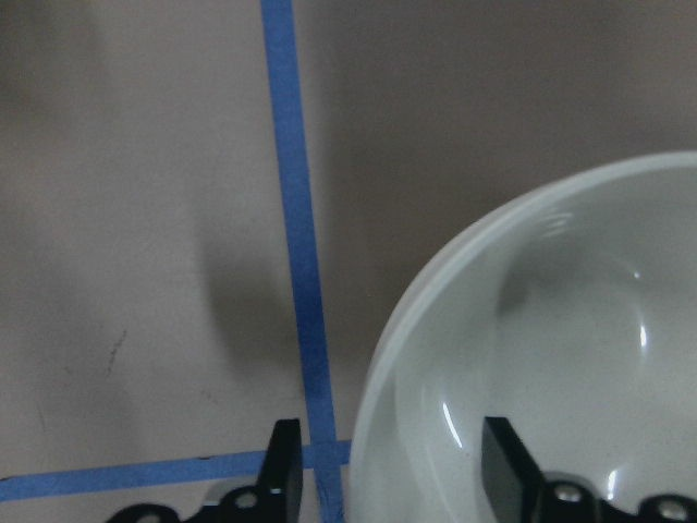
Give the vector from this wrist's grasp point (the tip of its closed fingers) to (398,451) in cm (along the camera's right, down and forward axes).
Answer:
(0.2, -0.1, -0.7)

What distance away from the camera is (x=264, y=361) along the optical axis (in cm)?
18.3

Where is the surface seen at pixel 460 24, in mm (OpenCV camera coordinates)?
(35, -78, 164)

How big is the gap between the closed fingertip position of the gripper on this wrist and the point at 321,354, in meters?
0.041

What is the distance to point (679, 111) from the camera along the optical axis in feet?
0.577

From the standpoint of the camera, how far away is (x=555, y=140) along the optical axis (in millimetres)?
175

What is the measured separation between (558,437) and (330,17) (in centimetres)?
17.1

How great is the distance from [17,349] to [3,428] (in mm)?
31

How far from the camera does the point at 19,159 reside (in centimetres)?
16.3

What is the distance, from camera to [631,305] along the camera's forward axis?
18.8 cm

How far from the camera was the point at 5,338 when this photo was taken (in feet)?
0.570

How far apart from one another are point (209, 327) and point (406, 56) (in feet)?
0.374

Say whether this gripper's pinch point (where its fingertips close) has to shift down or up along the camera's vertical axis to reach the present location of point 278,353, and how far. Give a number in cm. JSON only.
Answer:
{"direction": "up", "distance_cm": 2.5}

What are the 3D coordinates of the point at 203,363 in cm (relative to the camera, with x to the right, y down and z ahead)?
(-5.3, 3.6, 18.1)

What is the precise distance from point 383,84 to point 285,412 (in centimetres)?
12.1

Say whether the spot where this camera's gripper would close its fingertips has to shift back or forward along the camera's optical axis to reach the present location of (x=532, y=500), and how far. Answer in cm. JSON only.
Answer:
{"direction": "back", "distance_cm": 4.6}

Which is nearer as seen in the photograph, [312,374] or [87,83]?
[87,83]

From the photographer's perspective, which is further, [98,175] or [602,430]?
[602,430]

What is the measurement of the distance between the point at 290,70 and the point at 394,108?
3.6 cm

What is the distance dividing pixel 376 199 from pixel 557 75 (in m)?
0.074

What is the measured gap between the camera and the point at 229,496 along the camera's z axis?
0.110 m

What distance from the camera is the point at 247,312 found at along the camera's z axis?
0.178 metres

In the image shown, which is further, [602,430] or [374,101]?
[602,430]

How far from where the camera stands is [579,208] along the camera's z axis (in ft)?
0.584

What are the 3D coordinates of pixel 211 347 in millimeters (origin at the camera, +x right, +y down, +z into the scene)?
(-50, 30, 180)
